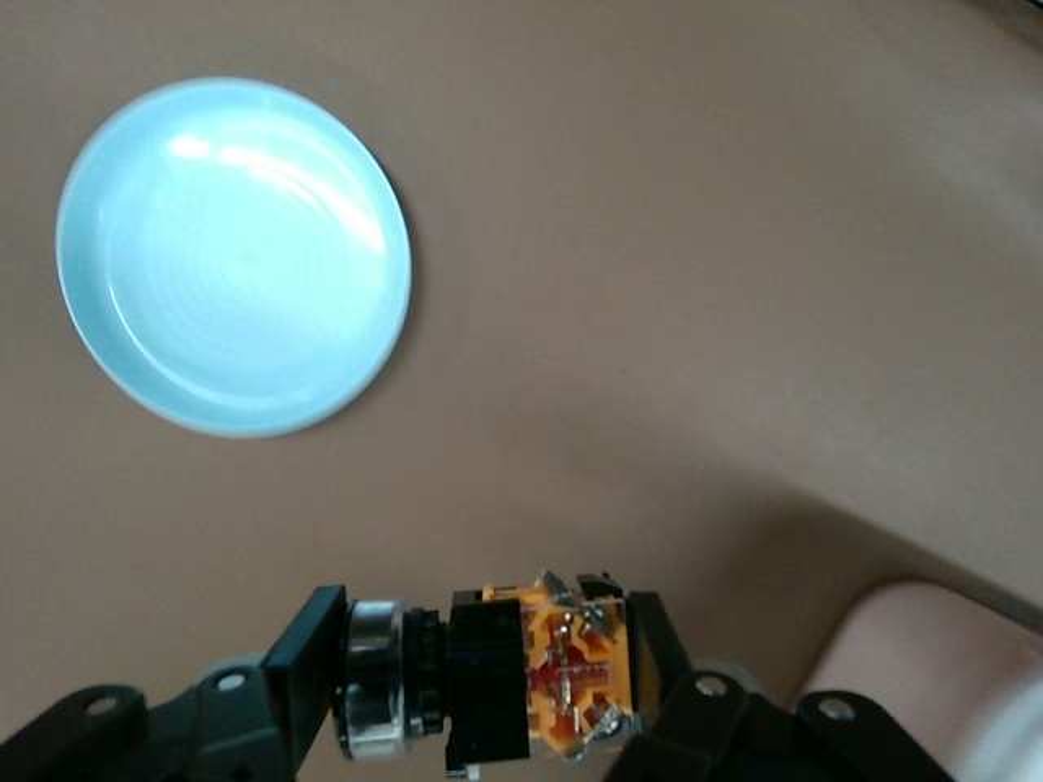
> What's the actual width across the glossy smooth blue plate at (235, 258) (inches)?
7.2 inches
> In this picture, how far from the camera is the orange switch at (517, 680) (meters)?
Somewhere near 0.132 meters.
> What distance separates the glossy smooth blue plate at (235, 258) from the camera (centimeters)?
Estimated at 34.2 centimeters.
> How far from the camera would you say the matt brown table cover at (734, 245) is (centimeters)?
It's roughly 36.4 centimeters from the lens.
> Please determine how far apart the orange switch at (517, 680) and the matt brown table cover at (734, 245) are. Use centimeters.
Just about 30.0 centimeters.
